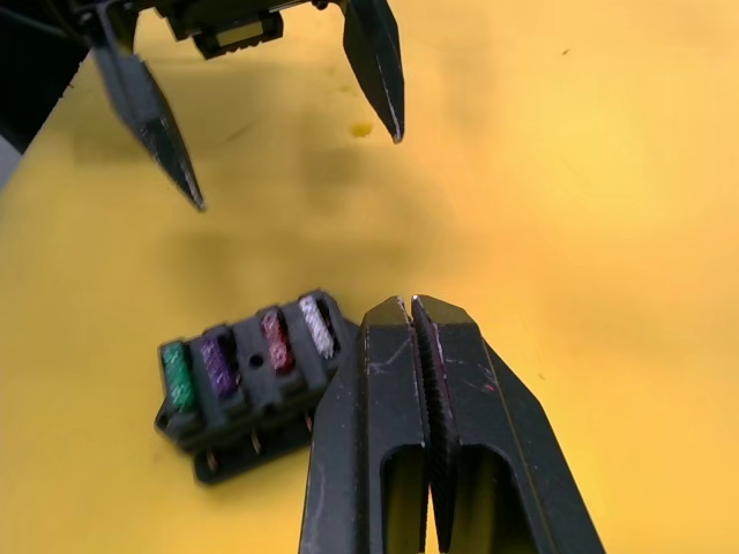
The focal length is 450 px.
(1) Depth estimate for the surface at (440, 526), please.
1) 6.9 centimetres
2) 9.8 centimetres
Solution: 1) 6.9 centimetres
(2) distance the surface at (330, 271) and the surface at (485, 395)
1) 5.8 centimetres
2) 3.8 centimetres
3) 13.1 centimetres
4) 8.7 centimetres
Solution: 3) 13.1 centimetres
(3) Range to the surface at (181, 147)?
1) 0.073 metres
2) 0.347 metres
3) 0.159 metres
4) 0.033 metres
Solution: 3) 0.159 metres
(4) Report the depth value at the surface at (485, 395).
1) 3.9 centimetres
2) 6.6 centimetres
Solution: 2) 6.6 centimetres
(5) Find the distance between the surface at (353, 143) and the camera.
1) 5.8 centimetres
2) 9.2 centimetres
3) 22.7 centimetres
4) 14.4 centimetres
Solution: 3) 22.7 centimetres
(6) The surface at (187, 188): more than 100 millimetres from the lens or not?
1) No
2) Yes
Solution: 2) Yes
